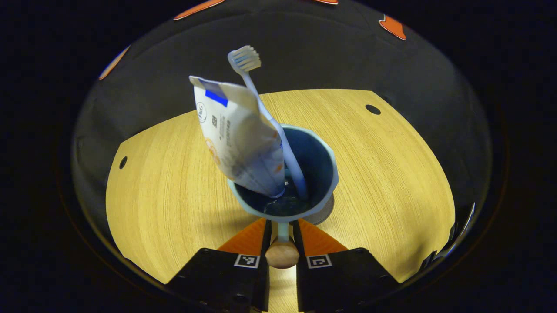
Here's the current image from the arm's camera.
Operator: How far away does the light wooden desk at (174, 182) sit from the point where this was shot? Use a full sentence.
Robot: Relative to the camera, the light wooden desk at (174, 182) sits at a depth of 22.4 cm.
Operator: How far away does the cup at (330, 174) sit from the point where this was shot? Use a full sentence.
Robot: Relative to the camera, the cup at (330, 174) sits at a depth of 10.2 cm.
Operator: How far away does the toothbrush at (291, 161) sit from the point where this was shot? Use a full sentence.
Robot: Relative to the camera, the toothbrush at (291, 161) sits at a depth of 12.0 cm.
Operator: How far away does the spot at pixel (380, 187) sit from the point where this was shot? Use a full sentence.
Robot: Relative to the camera, the spot at pixel (380, 187) sits at a depth of 21.4 cm.
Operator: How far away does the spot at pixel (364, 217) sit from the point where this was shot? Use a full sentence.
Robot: Relative to the camera, the spot at pixel (364, 217) sits at a depth of 18.5 cm.
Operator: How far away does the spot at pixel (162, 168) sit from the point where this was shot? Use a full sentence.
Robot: Relative to the camera, the spot at pixel (162, 168) sits at a depth of 24.3 cm.
